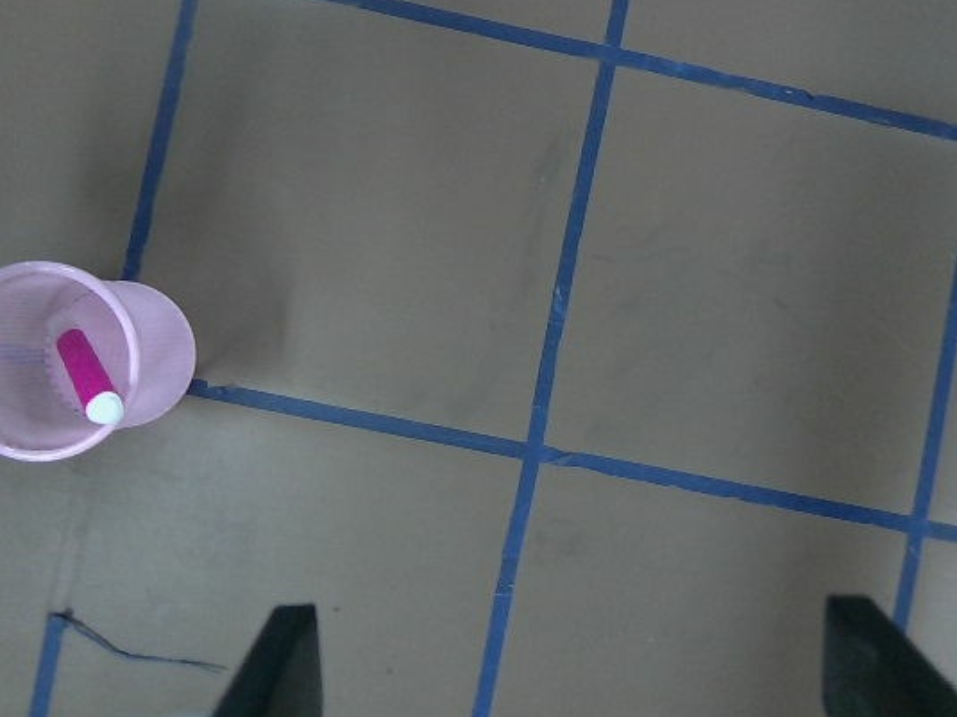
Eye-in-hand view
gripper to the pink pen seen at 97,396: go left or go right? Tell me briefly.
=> The answer is left.
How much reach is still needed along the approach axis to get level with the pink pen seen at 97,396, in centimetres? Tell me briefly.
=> 21cm ahead.
